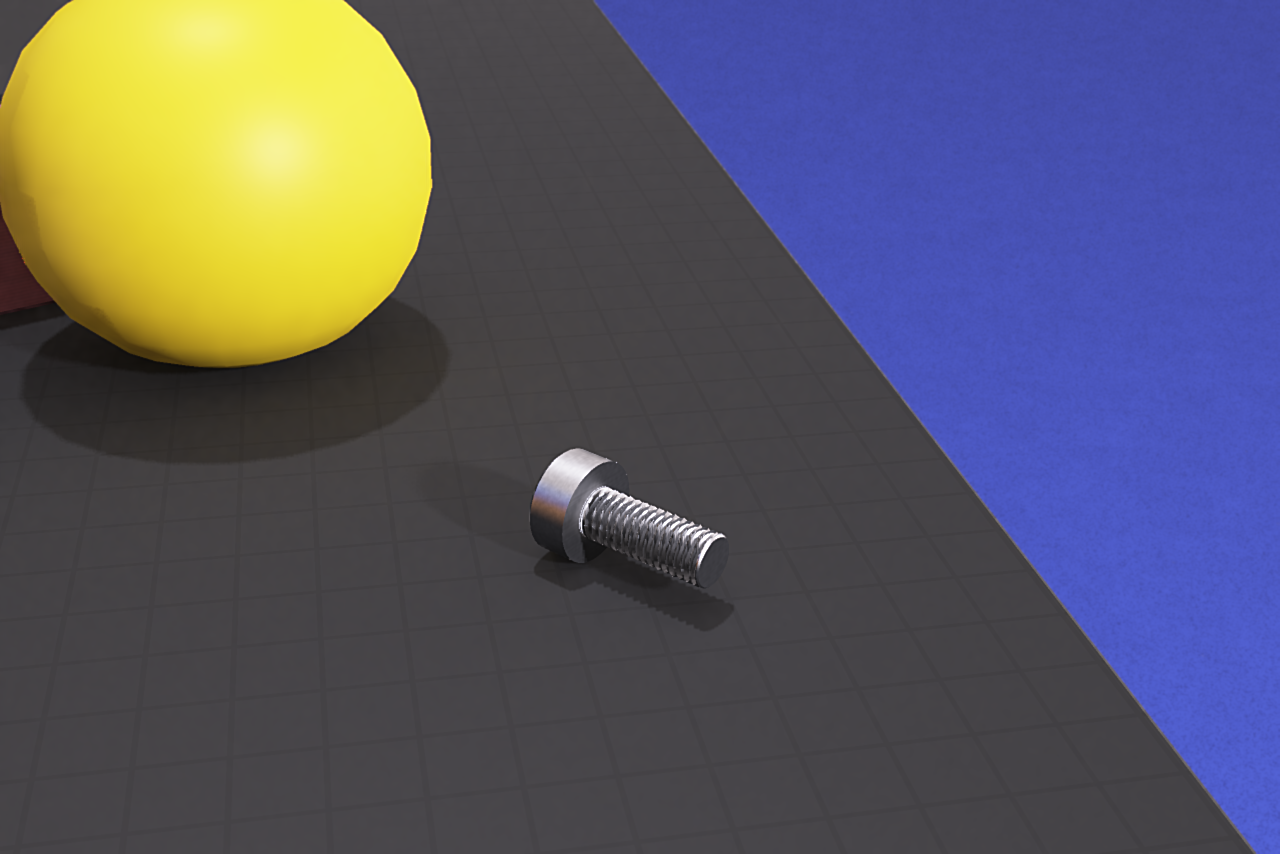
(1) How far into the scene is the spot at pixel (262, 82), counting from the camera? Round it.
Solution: 0.24m
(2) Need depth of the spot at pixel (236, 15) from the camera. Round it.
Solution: 0.24m
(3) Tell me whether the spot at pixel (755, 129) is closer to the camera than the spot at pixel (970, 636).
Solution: no
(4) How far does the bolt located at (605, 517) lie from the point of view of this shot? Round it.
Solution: 0.22m
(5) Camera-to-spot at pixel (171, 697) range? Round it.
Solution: 0.19m
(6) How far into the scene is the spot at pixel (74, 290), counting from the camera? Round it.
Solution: 0.25m
